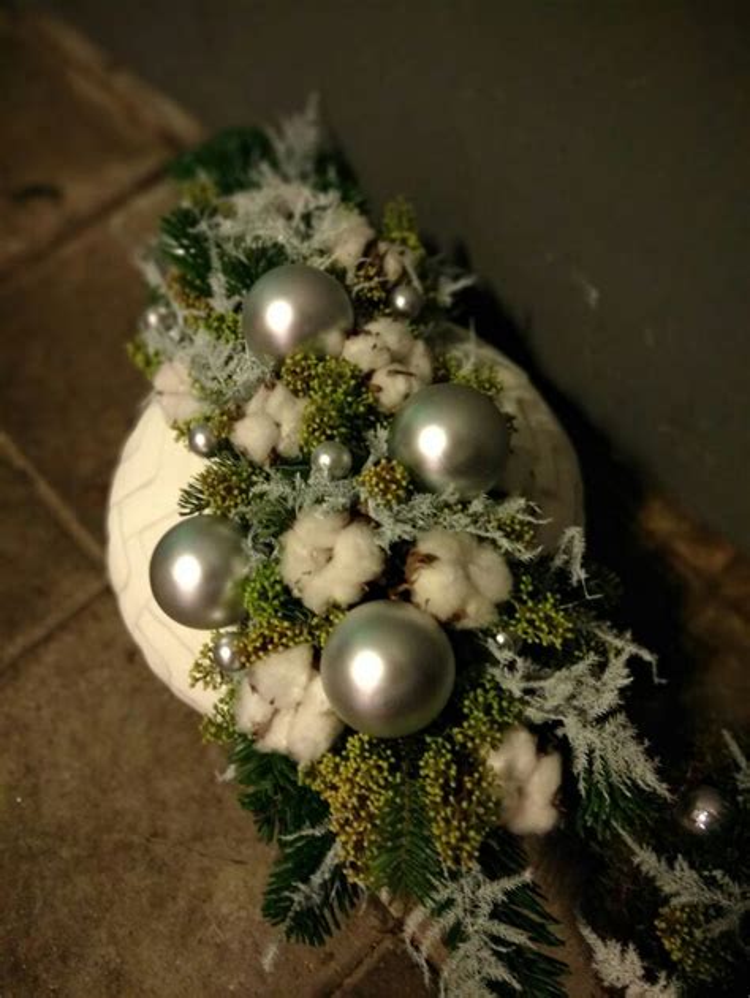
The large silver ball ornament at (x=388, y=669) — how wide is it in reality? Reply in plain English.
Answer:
The large silver ball ornament at (x=388, y=669): about 66 millimetres.
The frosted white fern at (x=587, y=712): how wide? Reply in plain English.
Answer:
I'd say 60 millimetres.
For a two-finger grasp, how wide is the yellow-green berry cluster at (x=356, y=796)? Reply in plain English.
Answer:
Something like 39 millimetres.
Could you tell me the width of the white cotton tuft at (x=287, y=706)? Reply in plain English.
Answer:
Around 46 millimetres, I'd say.
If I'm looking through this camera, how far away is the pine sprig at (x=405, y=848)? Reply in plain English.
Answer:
It's about 700 millimetres away.
